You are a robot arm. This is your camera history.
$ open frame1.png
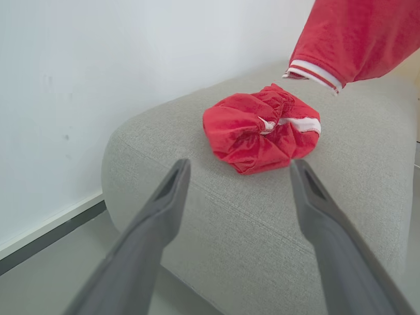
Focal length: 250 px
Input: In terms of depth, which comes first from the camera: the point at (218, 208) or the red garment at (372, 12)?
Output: red garment at (372, 12)
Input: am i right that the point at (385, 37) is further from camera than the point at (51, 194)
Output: no
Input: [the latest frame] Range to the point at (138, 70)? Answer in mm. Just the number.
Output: 631
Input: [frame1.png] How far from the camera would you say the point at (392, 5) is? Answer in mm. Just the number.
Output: 216
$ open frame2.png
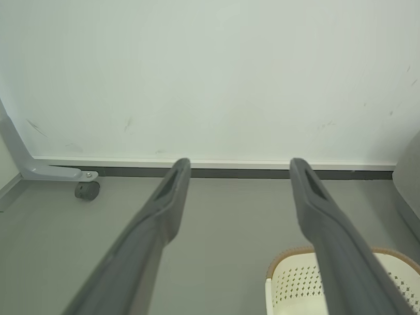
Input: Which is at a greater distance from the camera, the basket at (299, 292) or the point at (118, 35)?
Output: point at (118, 35)
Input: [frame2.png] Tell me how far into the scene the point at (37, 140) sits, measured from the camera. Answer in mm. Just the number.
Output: 773
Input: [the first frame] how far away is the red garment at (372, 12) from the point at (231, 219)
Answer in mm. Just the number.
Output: 299
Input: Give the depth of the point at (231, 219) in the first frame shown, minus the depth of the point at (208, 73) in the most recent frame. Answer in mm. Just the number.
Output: -277
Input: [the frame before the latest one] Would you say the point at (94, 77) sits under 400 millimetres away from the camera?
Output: no
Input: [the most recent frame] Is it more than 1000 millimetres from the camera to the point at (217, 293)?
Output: no
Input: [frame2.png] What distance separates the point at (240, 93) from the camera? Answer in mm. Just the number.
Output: 657
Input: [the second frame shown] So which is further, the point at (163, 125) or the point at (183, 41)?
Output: point at (163, 125)
